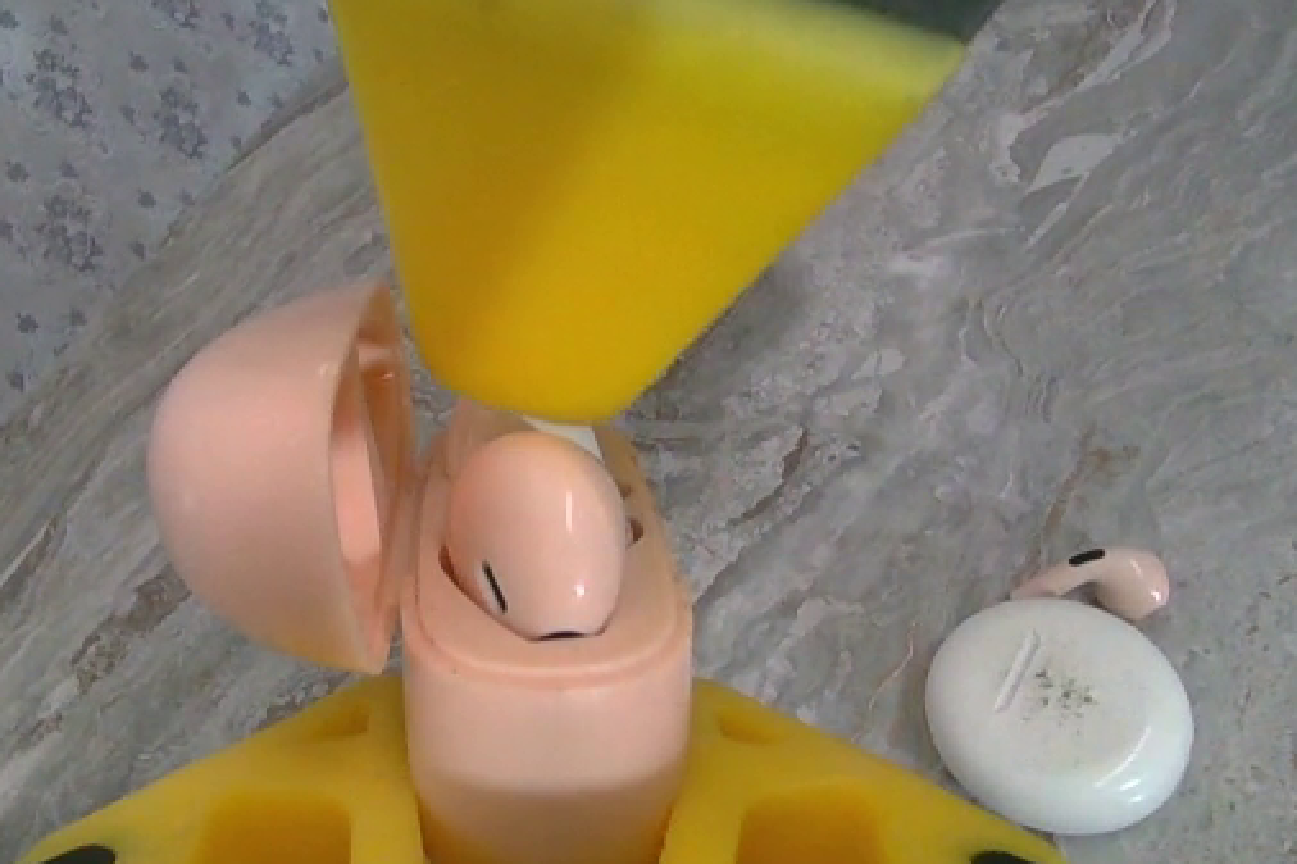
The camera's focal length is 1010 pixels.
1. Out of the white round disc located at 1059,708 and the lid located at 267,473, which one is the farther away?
The white round disc
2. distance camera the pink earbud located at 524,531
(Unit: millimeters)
66 mm
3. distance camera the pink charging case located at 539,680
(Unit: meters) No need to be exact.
0.06 m
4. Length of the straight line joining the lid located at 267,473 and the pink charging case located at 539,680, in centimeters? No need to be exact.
2 cm
